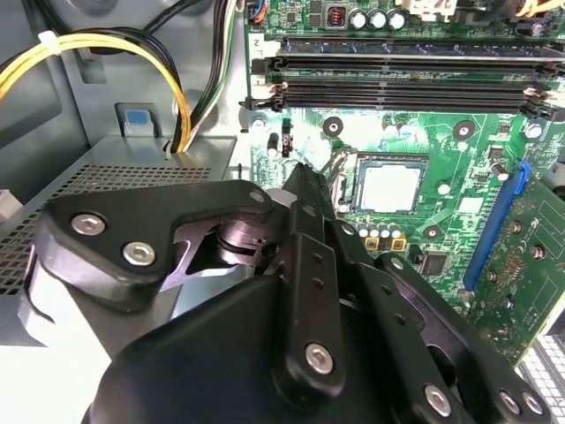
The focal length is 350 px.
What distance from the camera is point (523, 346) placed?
198 mm

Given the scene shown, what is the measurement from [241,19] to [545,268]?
0.204m

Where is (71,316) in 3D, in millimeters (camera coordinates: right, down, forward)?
(-42, 21, 69)

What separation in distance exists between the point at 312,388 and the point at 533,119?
0.207 m

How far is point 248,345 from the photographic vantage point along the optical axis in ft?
0.224

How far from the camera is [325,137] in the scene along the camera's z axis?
0.207 metres

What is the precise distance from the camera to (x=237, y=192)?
0.361 feet

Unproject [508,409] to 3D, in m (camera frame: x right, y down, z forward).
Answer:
(0.050, 0.044, 0.076)

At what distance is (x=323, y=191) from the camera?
15.3 cm

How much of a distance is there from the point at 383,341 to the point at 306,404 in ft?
0.083

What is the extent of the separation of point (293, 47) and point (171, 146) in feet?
0.291

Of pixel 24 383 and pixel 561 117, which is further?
pixel 561 117

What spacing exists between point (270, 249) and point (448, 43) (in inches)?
5.49

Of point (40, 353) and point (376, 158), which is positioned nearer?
point (40, 353)

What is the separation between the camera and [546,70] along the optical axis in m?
0.168

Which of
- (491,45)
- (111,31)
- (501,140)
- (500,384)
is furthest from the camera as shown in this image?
(501,140)

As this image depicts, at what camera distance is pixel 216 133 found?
21.8cm

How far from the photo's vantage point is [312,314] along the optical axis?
74 millimetres

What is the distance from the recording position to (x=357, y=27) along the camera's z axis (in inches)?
6.42

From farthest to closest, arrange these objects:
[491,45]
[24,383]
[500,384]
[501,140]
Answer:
[501,140] → [491,45] → [24,383] → [500,384]

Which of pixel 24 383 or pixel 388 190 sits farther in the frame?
pixel 388 190

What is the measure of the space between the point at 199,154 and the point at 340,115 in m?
0.084

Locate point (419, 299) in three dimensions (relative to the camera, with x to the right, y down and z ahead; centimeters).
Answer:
(4.2, 2.7, 10.5)
